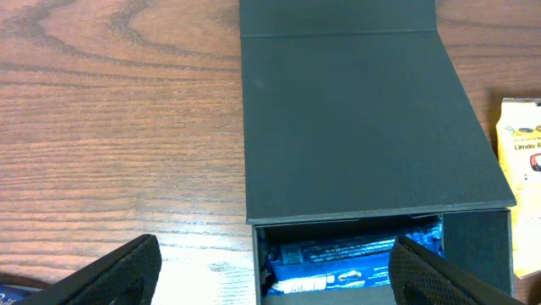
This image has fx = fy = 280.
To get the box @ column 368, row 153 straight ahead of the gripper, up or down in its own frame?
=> down
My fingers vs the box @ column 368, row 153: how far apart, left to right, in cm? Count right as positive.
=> 7.6
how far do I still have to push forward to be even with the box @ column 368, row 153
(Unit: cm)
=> 12.2
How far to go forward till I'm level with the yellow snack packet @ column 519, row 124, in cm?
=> 17.8
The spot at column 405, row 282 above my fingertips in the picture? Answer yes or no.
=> No
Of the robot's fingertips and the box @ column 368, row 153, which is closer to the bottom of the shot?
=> The robot's fingertips
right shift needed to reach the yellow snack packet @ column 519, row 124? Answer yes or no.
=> Yes
